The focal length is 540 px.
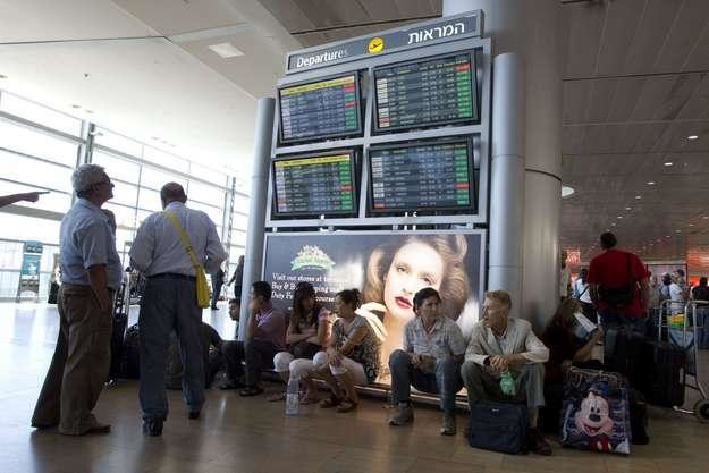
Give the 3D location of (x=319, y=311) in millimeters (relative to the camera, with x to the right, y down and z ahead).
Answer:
(-328, 699, 5043)

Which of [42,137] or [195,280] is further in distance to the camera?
[42,137]

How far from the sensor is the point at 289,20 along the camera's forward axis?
791 centimetres

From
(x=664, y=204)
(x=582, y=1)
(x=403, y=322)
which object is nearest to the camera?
(x=403, y=322)

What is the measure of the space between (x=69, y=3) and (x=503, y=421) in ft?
27.7

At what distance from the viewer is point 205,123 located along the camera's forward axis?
1492cm

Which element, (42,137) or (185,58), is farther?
(42,137)

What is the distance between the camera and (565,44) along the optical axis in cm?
550

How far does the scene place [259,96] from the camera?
12.0m

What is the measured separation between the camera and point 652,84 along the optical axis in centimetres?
930

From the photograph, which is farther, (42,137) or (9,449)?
(42,137)

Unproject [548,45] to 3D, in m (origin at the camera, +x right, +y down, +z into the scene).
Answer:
(1.80, -1.76, 5.00)

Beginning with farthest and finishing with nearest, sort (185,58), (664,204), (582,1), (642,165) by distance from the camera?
(664,204)
(642,165)
(185,58)
(582,1)

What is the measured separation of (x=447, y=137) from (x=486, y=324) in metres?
1.78

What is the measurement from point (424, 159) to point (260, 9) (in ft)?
13.5

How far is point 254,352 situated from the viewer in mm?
4949

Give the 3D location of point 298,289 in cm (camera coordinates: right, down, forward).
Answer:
(-51, 49, 499)

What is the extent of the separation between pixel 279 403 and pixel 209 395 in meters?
0.68

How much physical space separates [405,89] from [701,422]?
3903 mm

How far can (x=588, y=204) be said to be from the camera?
20.4 m

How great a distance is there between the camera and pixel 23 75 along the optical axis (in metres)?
12.1

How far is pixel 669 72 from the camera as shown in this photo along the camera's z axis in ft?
28.7

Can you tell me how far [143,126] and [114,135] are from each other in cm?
233
